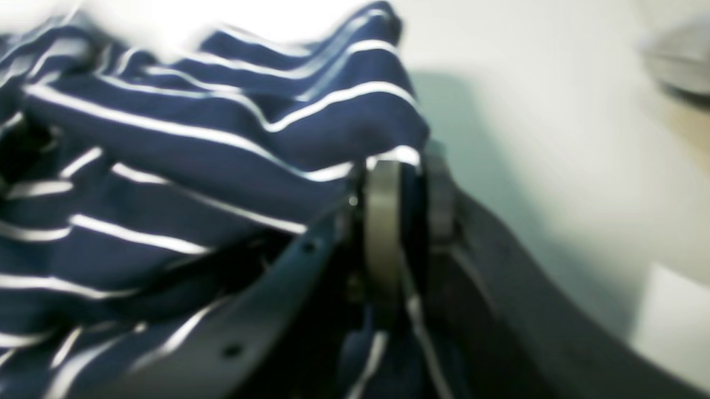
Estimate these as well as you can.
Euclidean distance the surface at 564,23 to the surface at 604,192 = 12.3 centimeters
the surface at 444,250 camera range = 8.2 centimeters
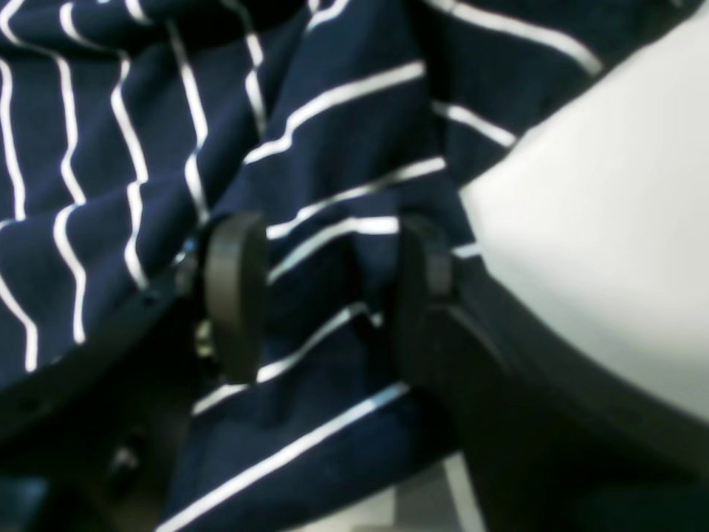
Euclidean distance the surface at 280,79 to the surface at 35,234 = 10.3 centimeters
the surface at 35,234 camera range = 13.5 centimeters
